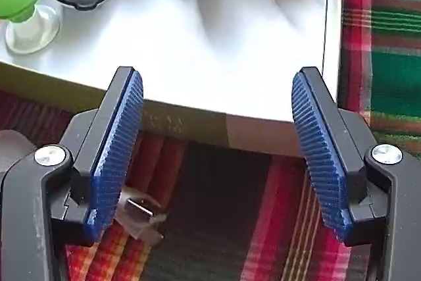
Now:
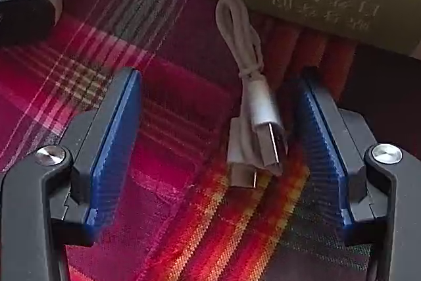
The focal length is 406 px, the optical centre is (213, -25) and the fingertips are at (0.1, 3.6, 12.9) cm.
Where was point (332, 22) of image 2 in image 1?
[158, 128]
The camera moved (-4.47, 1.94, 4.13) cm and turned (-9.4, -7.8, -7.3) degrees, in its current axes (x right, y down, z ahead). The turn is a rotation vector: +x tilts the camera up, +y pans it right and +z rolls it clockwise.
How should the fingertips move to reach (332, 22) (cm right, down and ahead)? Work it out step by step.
In image 1: (158, 128)
Lens distortion: large, but it has little effect on this depth
Without the rotation = (158, 128) rotated by (9.4, 7.8, 7.3) degrees = (201, 50)
Parallax in x = 201 - 332 = -131 px
Pixels from centre = 201 - 213 = -12 px
Depth = (focal length · move right - pixels from centre · move ahead) / parallax = (406 · (-4.47) - (-12) · 4.13) / (-131) = (-1814.82 - (-49.56)) / (-131) = -1765.26 / (-131) = 13.5 cm
Right of the camera ≈ 4.1 cm
Down from the camera ≈ 1.6 cm
Offset = (right, down, depth) - fingertips = (4.1, 1.6, 13.5) - (0.1, 3.6, 12.9) = (4.0, -2.0, 0.6) cm
Would closing now pinch that exact spot? no
